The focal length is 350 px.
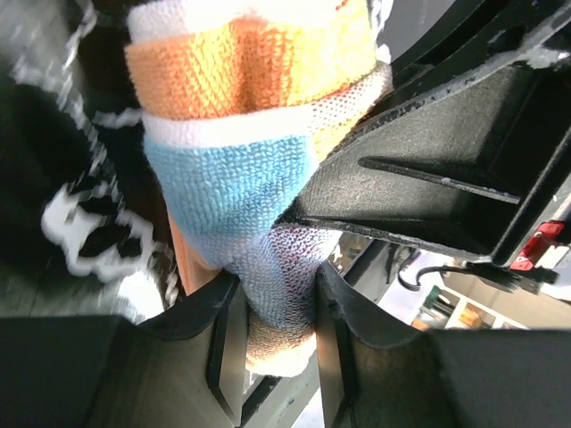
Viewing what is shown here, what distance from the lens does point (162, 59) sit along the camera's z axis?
0.07 meters

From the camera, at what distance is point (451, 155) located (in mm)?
107

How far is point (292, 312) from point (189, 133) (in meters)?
0.07

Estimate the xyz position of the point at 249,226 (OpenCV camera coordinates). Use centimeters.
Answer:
(-1.0, 0.2, 9.6)

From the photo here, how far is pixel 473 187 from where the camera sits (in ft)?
0.34

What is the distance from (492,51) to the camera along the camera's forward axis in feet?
0.28

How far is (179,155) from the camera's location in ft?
0.28

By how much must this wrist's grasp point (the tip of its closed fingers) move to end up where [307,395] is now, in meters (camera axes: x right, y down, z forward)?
(0.023, 0.168, 0.215)

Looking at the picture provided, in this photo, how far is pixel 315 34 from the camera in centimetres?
7.4

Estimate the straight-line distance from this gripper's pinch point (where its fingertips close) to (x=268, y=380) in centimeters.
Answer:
16.8

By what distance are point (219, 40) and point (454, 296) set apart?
463.9 cm

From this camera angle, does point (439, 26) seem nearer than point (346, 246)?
Yes

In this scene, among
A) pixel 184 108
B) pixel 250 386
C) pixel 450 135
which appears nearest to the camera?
pixel 184 108

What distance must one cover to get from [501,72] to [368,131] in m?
0.04

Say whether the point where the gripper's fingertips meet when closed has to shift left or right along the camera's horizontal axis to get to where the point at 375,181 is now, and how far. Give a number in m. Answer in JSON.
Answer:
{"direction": "right", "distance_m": 0.029}

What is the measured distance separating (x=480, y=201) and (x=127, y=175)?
112 millimetres

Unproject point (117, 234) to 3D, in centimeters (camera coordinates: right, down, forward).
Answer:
(-5.3, 0.6, 10.9)

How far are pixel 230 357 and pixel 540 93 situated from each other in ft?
0.35

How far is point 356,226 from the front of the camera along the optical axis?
0.11 meters

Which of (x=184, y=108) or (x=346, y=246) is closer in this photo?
(x=184, y=108)

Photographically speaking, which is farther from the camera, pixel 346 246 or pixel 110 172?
pixel 346 246

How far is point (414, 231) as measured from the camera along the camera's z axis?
4.60 inches

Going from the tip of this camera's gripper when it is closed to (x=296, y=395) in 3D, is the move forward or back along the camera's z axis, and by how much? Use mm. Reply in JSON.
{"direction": "forward", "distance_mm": 188}

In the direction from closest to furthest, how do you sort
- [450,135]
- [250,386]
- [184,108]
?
[184,108] < [450,135] < [250,386]

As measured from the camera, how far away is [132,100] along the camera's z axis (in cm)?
9.5

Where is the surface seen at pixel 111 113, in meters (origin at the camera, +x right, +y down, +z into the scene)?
(-0.047, -0.028, 0.092)

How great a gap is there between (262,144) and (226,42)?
0.02m
